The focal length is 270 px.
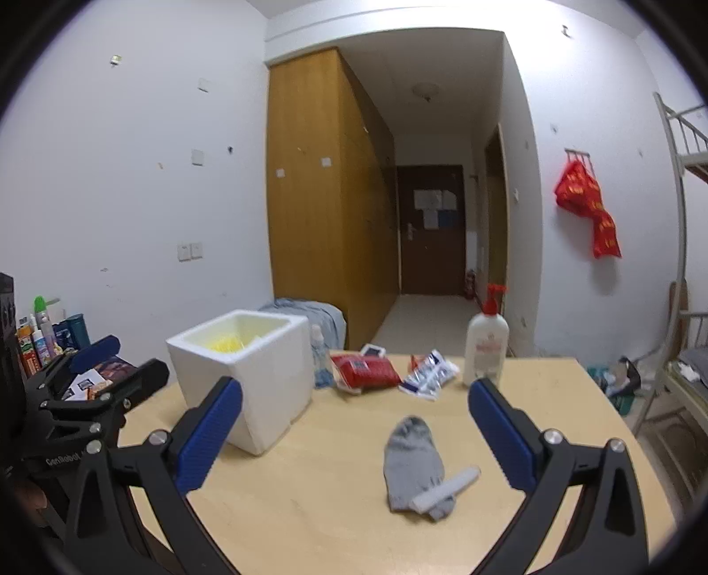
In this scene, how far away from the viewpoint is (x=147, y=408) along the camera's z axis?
0.402 metres

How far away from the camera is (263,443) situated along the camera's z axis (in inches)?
13.09

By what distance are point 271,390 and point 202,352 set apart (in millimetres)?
109

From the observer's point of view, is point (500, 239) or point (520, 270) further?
point (500, 239)

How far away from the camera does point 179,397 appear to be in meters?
0.459

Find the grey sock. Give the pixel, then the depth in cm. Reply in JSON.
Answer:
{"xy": [413, 459], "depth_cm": 31.4}

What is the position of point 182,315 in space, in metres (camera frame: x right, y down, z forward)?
(-0.880, 0.072, 1.186)

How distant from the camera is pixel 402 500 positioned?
0.241 m

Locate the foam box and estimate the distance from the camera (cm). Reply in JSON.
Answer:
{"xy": [248, 376], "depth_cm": 31.1}

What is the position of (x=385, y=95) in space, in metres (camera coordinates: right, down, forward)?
(0.331, -2.228, 2.302)

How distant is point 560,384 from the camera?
0.422 meters

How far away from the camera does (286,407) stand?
0.387 meters

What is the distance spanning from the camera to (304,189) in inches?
68.43

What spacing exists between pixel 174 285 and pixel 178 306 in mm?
111

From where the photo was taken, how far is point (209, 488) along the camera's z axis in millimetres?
254

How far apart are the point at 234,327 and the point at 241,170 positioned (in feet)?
4.879

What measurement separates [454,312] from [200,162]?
3.108 metres

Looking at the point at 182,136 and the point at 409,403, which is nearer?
the point at 409,403

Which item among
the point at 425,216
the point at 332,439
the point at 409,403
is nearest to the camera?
the point at 332,439
